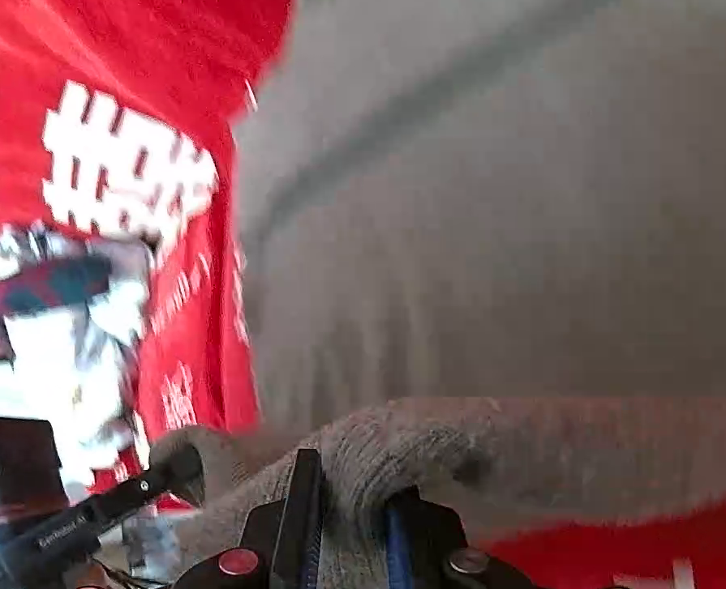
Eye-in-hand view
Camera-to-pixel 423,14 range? 237 mm.
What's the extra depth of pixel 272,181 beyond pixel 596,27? 234 mm.
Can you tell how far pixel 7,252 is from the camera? 871 mm.
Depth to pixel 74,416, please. 935 mm.
